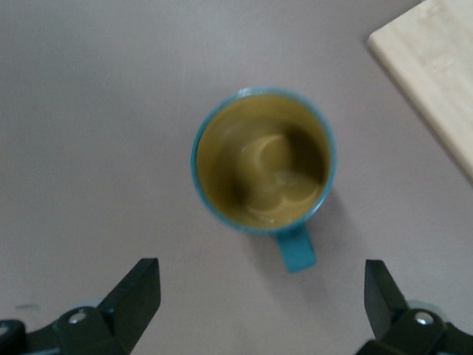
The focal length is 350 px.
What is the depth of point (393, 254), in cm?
27.1
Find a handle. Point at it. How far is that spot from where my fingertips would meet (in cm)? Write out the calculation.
Where the fingertips would meet: pixel (262, 280), depth ≈ 16.4 cm
Handle: pixel (294, 242), depth ≈ 19.8 cm
Ahead = object depth − fingertip depth = 19.8 − 16.4 = 3.4 cm
Right of the fingertips ≈ 1.6 cm
Down from the fingertips ≈ -0.8 cm
Straight-line distance = √(ahead² + right² + down²) = √(3.4² + 1.6² + (-0.8)²) = 3.8 cm
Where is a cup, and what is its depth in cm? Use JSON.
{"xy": [264, 158], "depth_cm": 29.4}
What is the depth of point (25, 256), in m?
0.292
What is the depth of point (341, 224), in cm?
27.9
